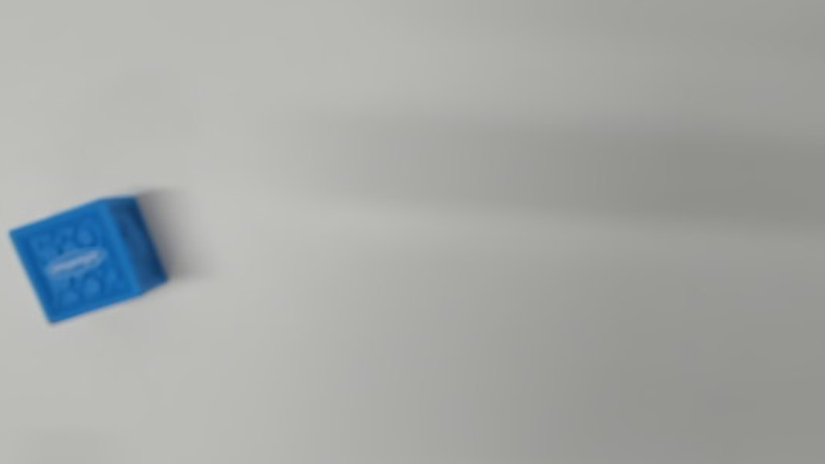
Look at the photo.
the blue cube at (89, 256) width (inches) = 3
